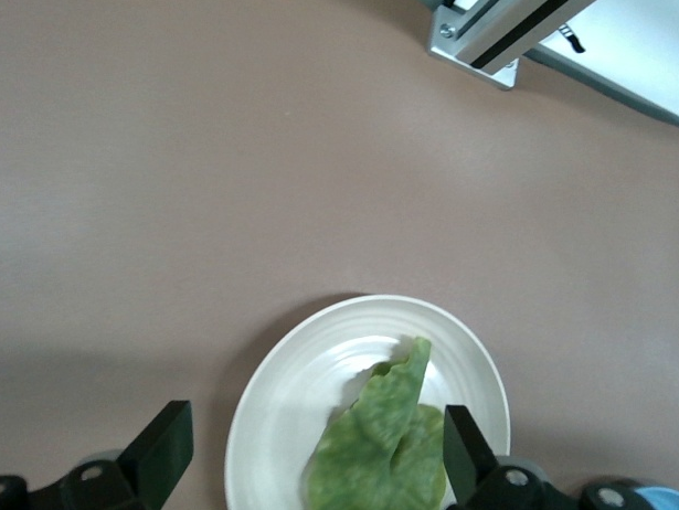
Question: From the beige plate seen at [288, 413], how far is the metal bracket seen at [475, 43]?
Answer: About 29.4 centimeters.

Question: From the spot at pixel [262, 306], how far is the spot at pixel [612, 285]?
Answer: About 31.4 centimeters.

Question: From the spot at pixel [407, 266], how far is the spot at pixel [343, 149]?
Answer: About 9.7 centimeters.

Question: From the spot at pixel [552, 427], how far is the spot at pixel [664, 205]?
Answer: About 24.7 centimeters.

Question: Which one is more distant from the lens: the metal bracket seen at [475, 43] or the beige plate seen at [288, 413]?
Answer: The metal bracket.

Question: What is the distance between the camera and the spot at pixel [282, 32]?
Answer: About 30.1 centimeters.

